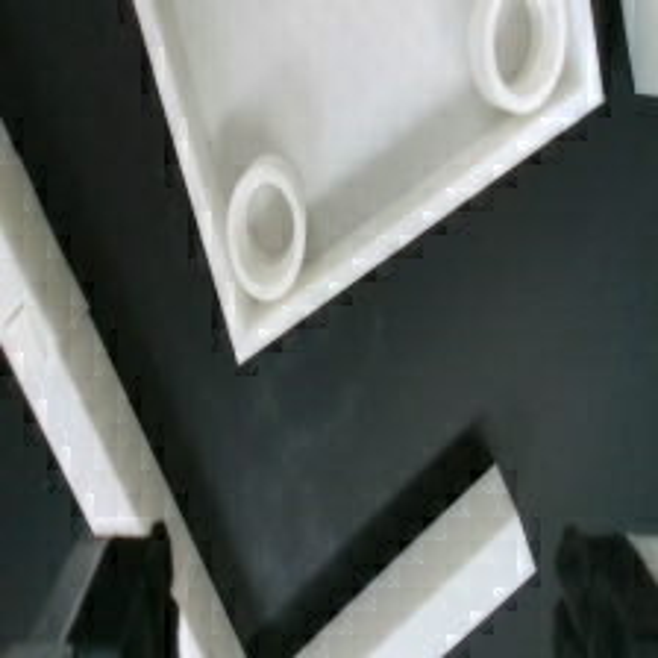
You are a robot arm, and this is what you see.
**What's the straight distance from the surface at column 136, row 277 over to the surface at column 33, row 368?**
~4.9 centimeters

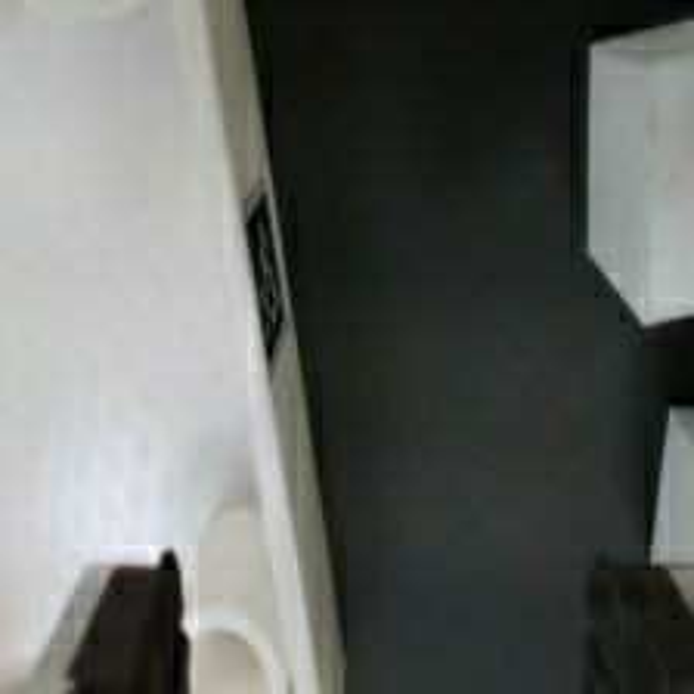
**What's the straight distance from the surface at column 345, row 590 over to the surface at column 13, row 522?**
~10.7 centimeters

